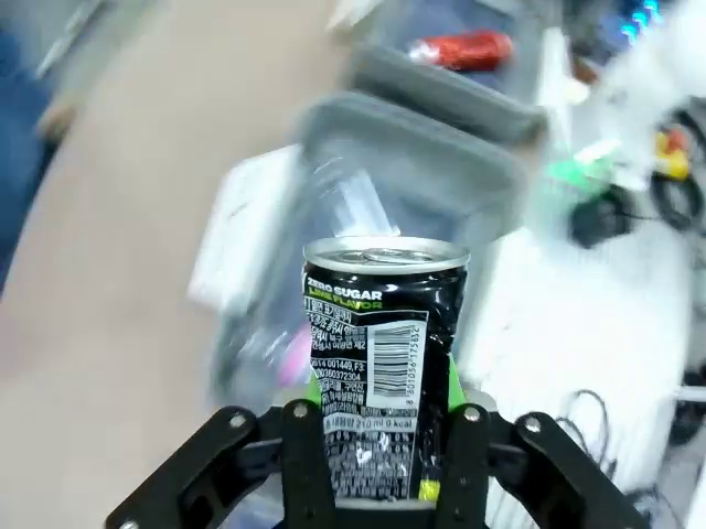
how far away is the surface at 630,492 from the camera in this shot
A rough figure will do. Somewhere near 41 centimetres.
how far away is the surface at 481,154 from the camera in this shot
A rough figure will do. Somewhere near 39 centimetres.
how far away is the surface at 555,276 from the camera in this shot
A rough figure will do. Somewhere near 47 centimetres.
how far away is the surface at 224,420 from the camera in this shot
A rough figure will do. Somewhere near 11 centimetres.
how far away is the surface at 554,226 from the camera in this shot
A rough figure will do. Somewhere near 48 centimetres.
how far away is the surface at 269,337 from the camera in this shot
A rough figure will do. Somewhere near 40 centimetres.
